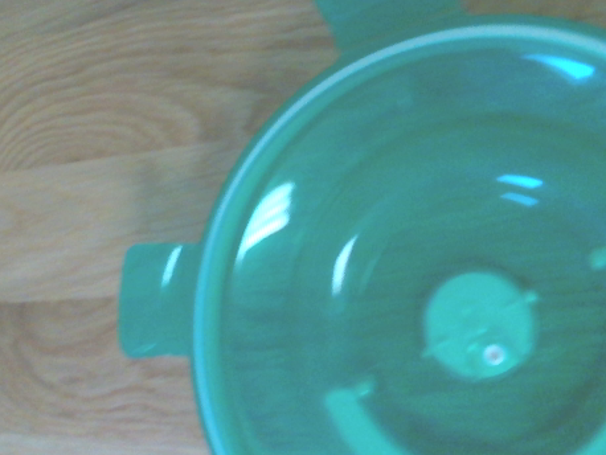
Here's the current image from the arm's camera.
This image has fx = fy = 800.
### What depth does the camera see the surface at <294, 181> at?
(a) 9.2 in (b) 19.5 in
a

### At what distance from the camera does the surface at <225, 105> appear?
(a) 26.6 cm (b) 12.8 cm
a

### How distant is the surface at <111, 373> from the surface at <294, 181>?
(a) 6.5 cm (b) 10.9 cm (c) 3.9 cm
b

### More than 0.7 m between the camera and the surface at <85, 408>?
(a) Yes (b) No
b

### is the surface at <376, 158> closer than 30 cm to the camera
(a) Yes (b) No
a

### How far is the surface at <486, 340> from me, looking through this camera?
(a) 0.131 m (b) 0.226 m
b

